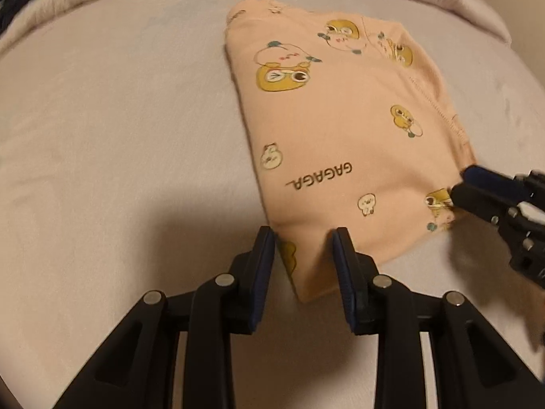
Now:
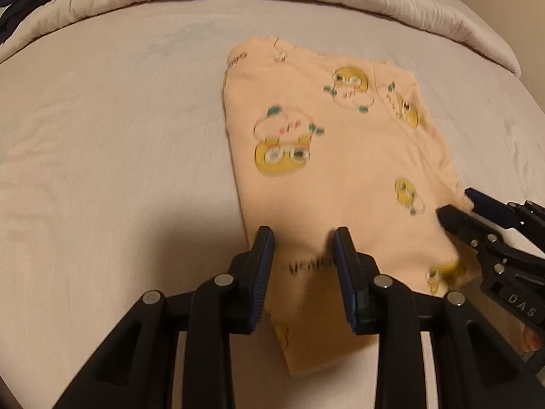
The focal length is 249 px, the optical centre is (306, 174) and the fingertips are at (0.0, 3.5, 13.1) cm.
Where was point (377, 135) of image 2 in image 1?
[371, 70]
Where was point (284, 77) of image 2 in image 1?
[280, 24]
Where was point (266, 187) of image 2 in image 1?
[270, 101]
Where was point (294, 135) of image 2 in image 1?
[294, 62]
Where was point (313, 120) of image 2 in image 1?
[310, 54]
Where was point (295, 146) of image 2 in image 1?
[295, 70]
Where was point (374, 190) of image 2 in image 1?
[370, 114]
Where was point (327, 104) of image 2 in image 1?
[322, 46]
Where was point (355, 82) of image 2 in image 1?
[346, 32]
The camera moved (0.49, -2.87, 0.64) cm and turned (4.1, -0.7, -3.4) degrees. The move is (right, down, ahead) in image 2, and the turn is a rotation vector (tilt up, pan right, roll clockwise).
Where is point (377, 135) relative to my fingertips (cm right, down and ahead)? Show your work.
Same point in image 1: (371, 70)
Lens distortion: too large to triangulate
Estimated depth ≈ 16.4 cm
Right of the camera ≈ 4.9 cm
Down from the camera ≈ -2.7 cm
From the fingertips = (right, down, depth) - fingertips = (4.9, -2.7, 16.4) - (0.0, 3.5, 13.1) = (4.9, -6.2, 3.3) cm
Between the fingers? no
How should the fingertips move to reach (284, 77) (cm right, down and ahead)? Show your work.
Same point in image 1: (280, 24)
Lens distortion: too large to triangulate
Estimated depth ≈ 16.5 cm
Right of the camera ≈ -1.6 cm
Down from the camera ≈ -6.8 cm
From the fingertips = (right, down, depth) - fingertips = (-1.6, -6.8, 16.5) - (0.0, 3.5, 13.1) = (-1.6, -10.3, 3.4) cm
Between the fingers? no
